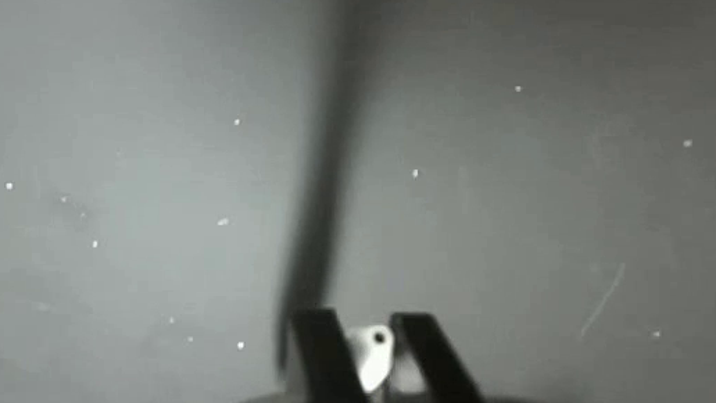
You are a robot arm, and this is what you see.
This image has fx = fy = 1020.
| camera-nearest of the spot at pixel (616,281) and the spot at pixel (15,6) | the spot at pixel (15,6) |
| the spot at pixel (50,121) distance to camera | 27.0 cm |
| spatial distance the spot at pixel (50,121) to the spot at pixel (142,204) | 3.4 cm |
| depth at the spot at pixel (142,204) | 28.1 cm |
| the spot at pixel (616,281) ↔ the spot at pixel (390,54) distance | 9.3 cm |
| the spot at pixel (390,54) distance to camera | 27.2 cm |
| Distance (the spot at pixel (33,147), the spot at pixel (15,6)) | 3.9 cm |
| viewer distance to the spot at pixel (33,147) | 27.2 cm |
